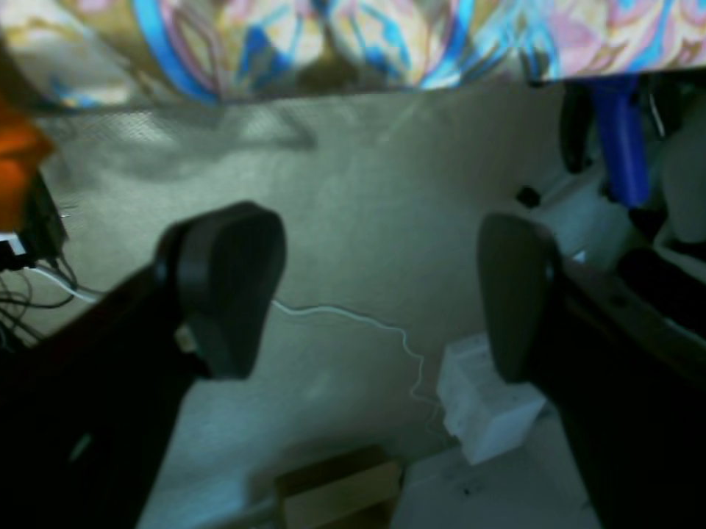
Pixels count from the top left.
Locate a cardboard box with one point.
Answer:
x=337, y=486
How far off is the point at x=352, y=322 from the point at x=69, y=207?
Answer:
32.0in
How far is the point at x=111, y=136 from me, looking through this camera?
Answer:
30.1in
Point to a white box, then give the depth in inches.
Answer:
x=484, y=404, 59.5in
